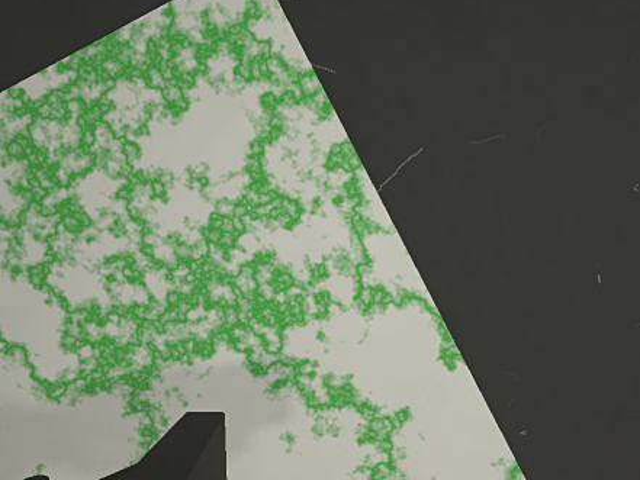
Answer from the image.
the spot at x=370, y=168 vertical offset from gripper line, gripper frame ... up 59 mm
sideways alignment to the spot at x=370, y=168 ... left 23 mm
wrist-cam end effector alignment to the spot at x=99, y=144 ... left 125 mm, up 68 mm
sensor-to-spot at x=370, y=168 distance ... 196 mm
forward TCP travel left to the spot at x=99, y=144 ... 94 mm
